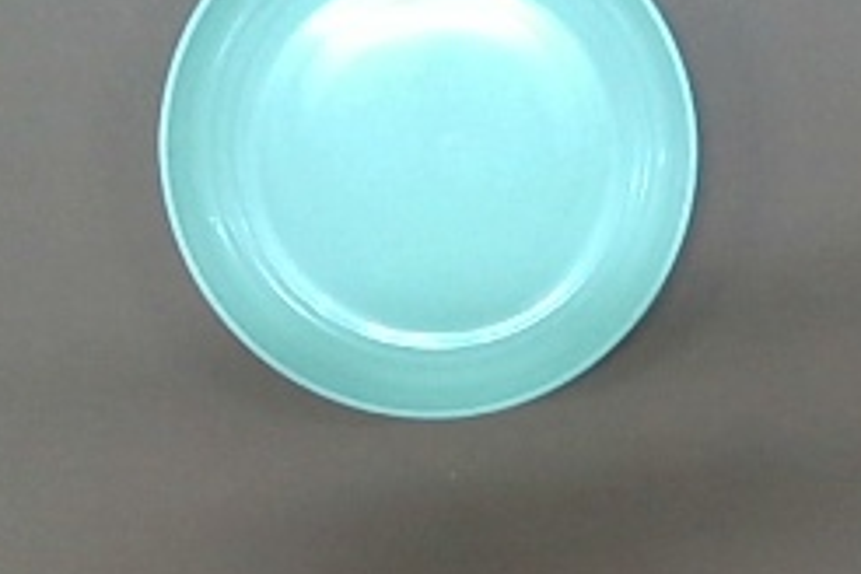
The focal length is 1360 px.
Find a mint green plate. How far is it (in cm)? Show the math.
Position in the image: (428, 120)
Endpoints: (162, 147), (694, 147)
Size in the image = 694 - 162 = 532 px
Physical size: about 19.5 cm
Depth = focal length * physical size / size in the image = 1360 * 19.5 / 532 = 49.8 cm
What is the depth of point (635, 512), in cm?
54.7
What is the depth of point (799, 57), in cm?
50.9
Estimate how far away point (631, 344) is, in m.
0.533
